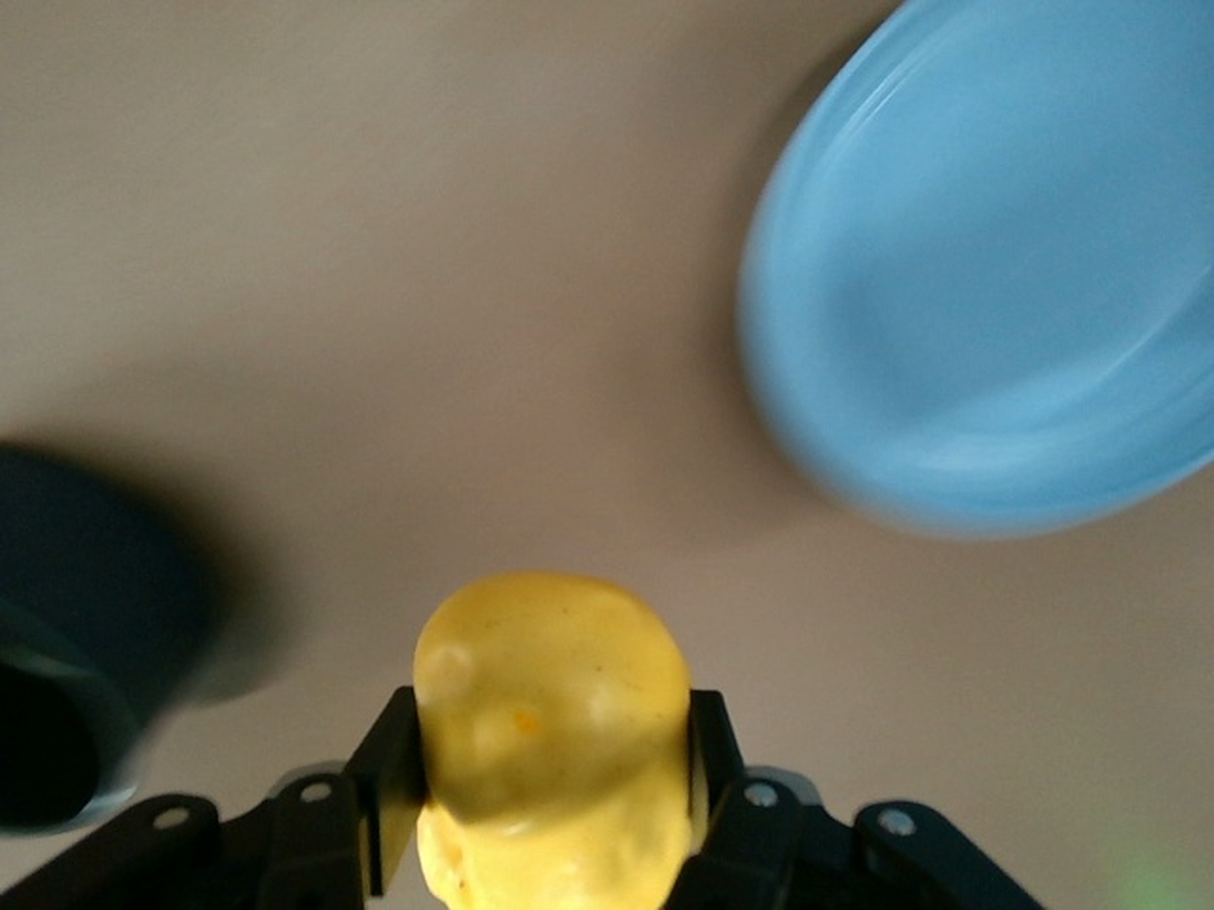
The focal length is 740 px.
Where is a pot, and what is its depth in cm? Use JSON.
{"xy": [74, 666], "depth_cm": 28.4}
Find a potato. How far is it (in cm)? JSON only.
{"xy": [551, 711], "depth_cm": 13.2}
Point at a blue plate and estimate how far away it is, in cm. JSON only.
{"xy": [1004, 285], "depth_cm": 24.7}
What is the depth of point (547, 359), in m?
0.280
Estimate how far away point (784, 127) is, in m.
0.235
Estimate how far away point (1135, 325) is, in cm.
24.9
